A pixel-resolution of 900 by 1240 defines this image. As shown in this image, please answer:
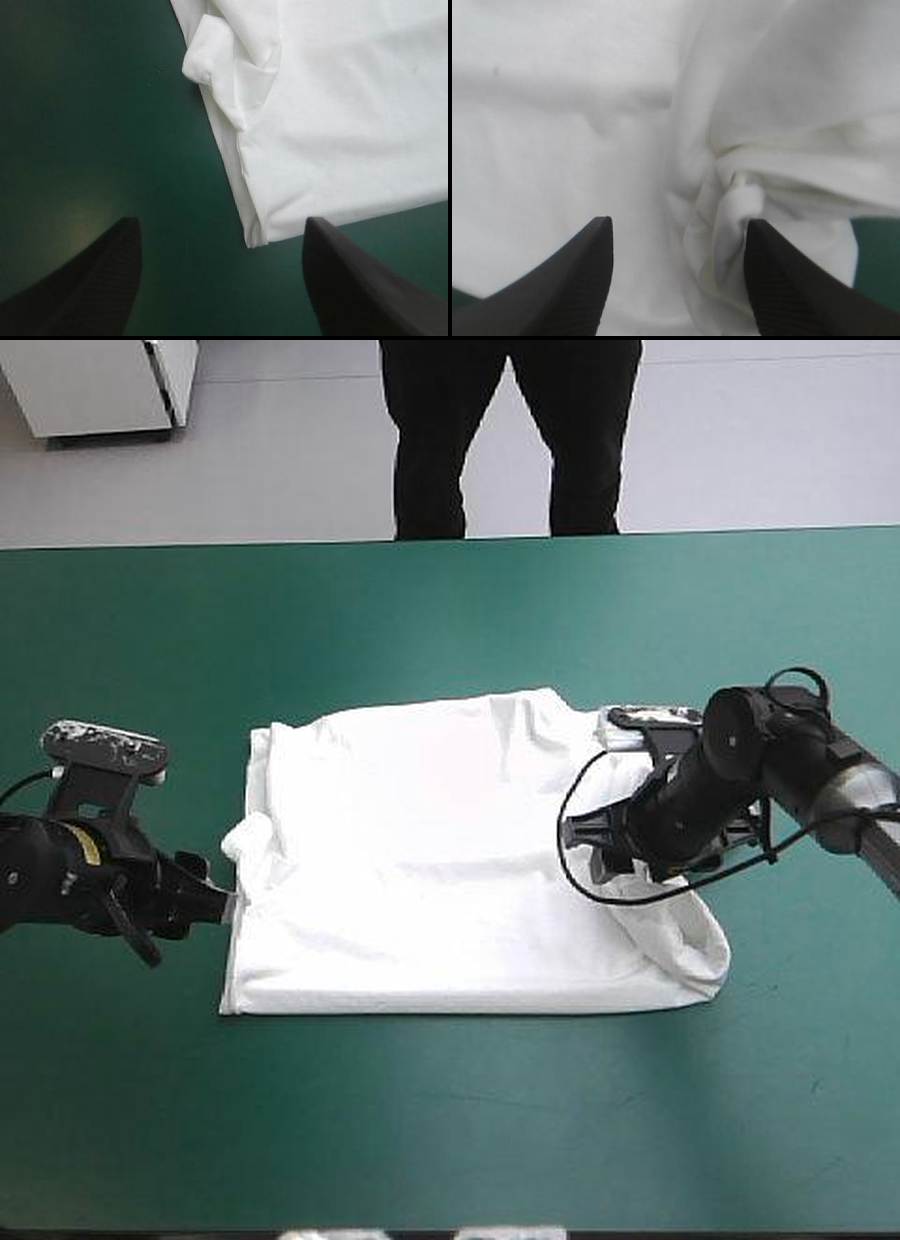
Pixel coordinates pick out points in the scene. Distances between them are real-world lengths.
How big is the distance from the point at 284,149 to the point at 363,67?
0.306ft

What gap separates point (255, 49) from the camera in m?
0.26

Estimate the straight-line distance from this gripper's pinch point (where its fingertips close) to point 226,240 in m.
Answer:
0.17

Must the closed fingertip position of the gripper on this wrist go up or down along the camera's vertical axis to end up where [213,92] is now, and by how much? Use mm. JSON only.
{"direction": "up", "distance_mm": 74}

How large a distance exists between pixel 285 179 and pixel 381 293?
0.692 ft

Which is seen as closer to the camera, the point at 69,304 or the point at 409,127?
the point at 69,304

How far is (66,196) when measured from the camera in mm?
288

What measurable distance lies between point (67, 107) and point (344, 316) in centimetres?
27.2

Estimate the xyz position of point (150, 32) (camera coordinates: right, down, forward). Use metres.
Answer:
(-0.060, -0.099, 0.294)

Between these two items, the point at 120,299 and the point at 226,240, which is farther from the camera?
the point at 226,240

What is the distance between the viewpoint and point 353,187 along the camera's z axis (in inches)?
10.98

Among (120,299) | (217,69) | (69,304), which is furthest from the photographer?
(217,69)

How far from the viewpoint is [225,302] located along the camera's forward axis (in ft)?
0.91

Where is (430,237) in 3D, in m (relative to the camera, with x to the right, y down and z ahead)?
(0.165, 0.069, 0.276)

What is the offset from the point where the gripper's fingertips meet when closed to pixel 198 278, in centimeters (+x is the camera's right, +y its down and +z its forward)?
(-1.9, 7.2, 16.0)

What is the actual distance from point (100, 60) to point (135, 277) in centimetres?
22.9

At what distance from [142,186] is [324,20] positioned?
0.673 ft

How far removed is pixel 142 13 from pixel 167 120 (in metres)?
0.09

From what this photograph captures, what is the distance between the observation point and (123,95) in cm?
29.1

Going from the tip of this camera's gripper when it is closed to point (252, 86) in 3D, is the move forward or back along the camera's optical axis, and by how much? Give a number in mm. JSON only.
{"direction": "forward", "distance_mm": 146}

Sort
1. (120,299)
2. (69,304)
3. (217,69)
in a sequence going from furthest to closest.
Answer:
(217,69) → (120,299) → (69,304)

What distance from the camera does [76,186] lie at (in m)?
0.29

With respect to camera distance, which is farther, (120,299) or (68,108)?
(68,108)

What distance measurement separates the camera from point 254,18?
266 millimetres

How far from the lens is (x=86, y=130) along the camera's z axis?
291mm

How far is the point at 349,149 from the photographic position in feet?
0.93

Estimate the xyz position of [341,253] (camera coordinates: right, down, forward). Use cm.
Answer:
(3.1, 2.7, 9.0)
